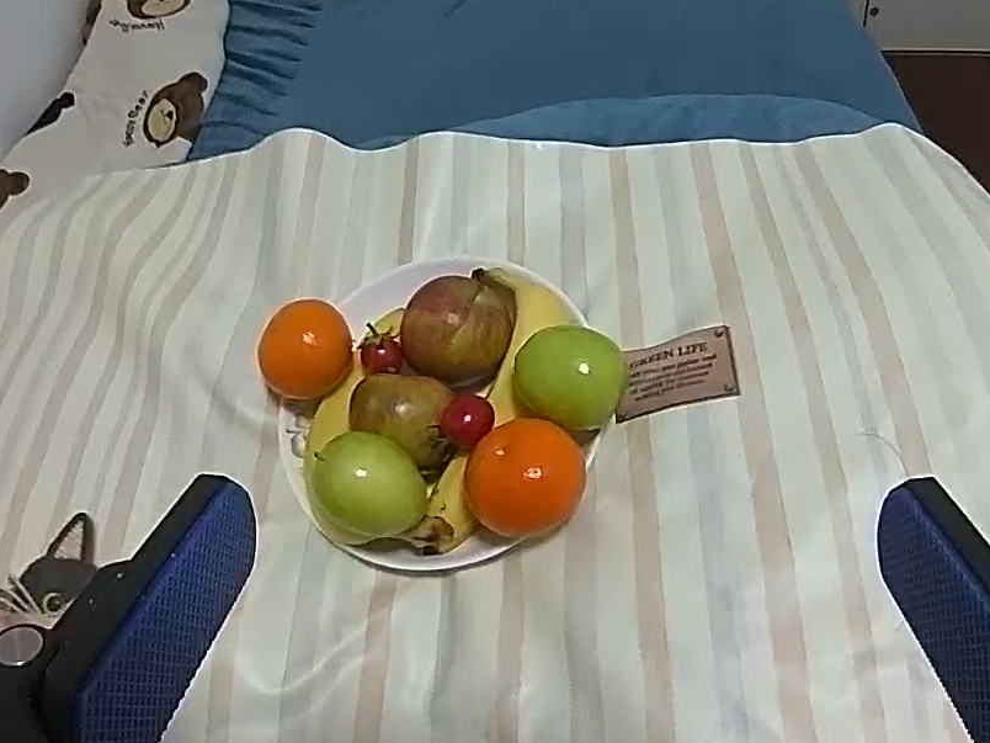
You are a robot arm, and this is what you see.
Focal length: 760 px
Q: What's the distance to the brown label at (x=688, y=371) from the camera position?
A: 43.8 cm, roughly.
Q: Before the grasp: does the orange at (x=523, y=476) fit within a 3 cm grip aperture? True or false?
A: false
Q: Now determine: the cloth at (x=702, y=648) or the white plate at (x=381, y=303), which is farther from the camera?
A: The white plate is the more distant one.
